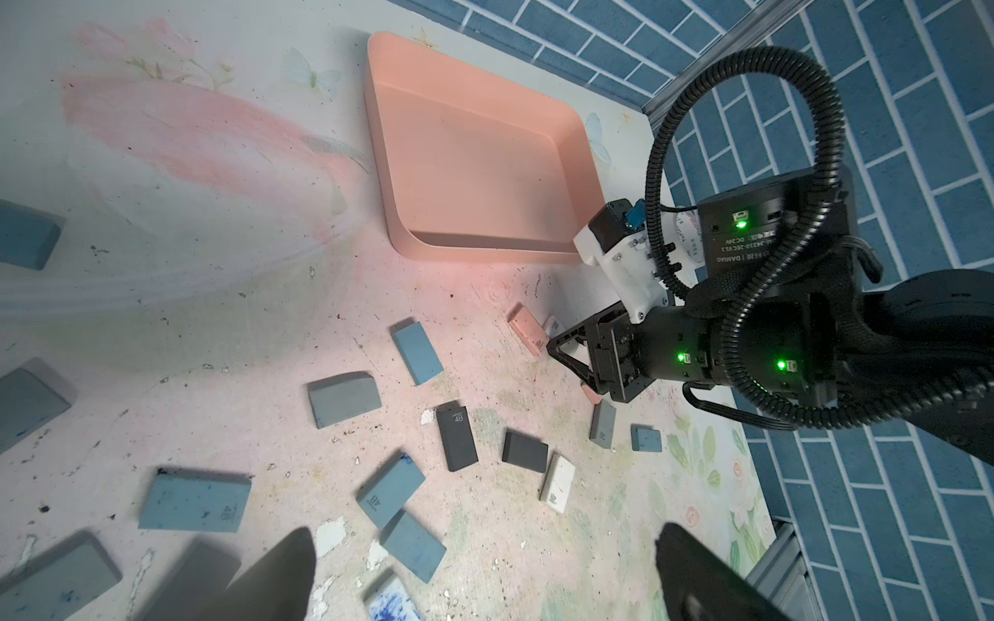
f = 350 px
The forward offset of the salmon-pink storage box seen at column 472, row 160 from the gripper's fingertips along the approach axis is 13.8 in.
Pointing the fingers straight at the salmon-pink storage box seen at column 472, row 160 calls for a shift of 0.5 in left and 2.9 in up.
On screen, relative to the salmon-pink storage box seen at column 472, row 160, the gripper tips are lower.
